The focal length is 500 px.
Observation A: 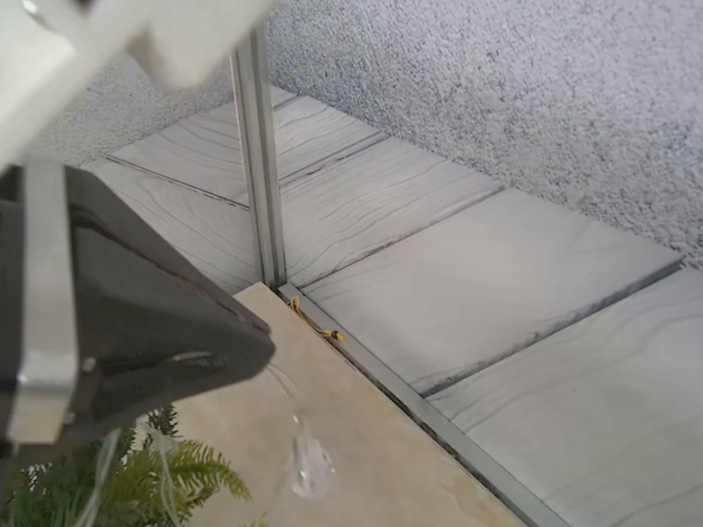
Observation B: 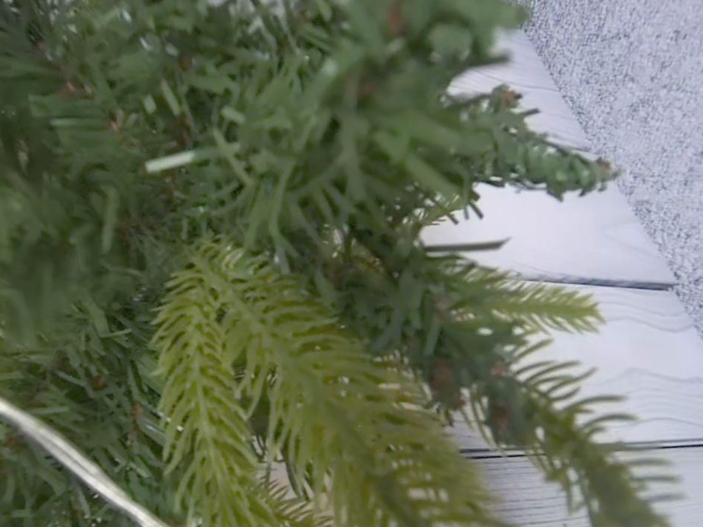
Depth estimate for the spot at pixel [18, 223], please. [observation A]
8.8 cm.
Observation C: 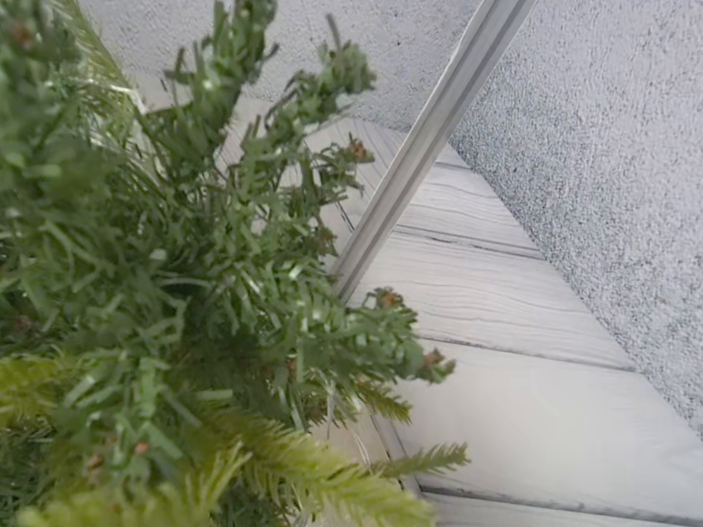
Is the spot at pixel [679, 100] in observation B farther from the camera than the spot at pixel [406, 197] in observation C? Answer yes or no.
No.
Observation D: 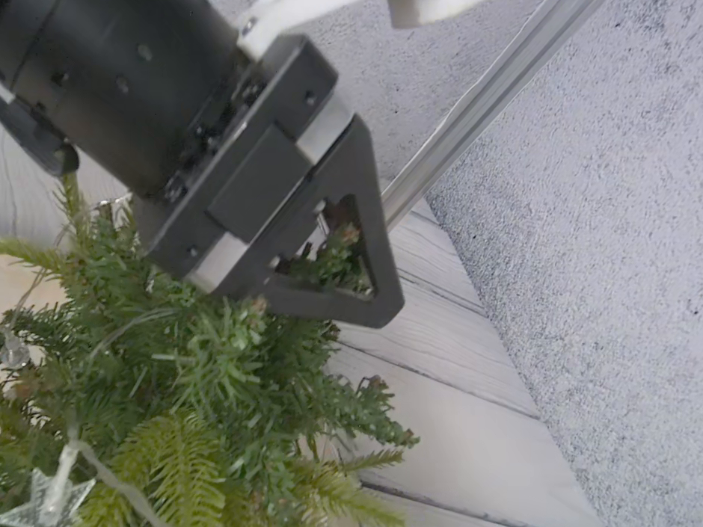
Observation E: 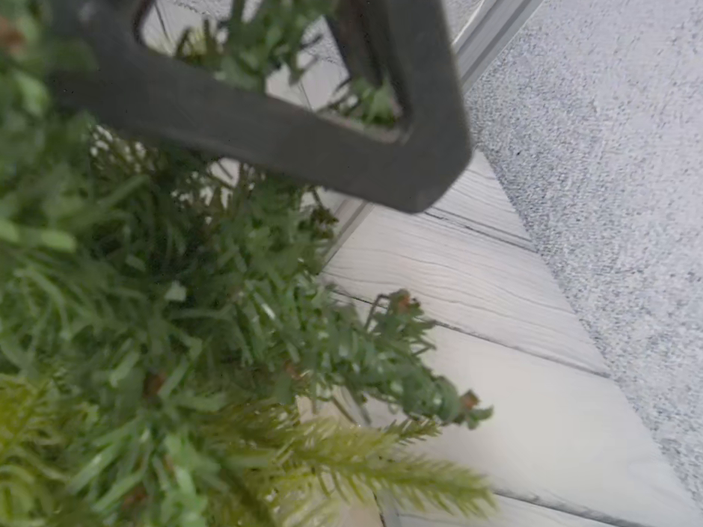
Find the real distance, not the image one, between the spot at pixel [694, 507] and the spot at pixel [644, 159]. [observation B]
26.5 cm.
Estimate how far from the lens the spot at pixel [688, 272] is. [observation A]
36.0 cm.
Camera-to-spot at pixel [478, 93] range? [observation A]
43.7 cm.
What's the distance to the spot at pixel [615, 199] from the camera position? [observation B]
47.2 cm.
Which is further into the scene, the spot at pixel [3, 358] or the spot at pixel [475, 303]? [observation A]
The spot at pixel [475, 303].
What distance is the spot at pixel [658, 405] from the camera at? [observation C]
43.0 cm.
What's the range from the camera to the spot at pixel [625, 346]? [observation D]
51.8 cm.
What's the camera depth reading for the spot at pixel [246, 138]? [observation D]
13.4 cm.
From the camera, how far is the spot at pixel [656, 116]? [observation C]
45.7 cm.
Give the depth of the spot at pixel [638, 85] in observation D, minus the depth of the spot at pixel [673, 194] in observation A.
18.7 cm.
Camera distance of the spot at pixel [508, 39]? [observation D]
59.6 cm.
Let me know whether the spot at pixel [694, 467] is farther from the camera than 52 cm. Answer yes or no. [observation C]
No.
